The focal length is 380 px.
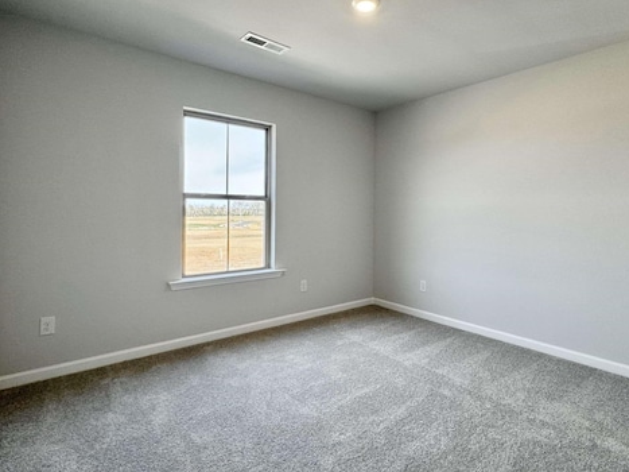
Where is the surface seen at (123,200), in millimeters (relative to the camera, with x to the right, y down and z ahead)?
(-1475, -293, 3057)

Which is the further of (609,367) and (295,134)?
(295,134)

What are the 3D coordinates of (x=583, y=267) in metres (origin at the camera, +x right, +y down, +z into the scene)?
(2.15, 0.25, 2.86)

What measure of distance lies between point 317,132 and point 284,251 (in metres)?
1.36

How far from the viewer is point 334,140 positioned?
4.29m

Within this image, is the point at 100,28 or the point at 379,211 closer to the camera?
the point at 100,28

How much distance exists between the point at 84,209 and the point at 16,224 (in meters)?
0.39

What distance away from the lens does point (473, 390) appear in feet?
8.32

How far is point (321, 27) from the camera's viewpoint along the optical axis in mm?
2516

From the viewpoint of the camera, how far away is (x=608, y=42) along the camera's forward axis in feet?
8.24

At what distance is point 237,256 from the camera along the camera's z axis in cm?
379

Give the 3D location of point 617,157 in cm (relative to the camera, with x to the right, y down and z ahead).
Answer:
(227, -59, 260)

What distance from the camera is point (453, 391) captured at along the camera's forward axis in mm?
2527

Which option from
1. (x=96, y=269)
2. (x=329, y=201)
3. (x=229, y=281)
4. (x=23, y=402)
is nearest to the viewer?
(x=23, y=402)

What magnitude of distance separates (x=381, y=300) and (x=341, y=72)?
2.74 m

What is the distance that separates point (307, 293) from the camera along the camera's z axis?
13.9 ft

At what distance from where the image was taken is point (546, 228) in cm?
307

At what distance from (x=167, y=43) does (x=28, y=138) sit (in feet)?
3.82

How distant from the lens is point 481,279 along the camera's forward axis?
359 centimetres

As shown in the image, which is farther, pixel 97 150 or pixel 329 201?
pixel 329 201

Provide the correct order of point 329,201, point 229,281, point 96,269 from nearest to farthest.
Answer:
point 96,269 → point 229,281 → point 329,201

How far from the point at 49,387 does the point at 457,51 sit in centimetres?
377

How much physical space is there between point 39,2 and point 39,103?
0.65 meters
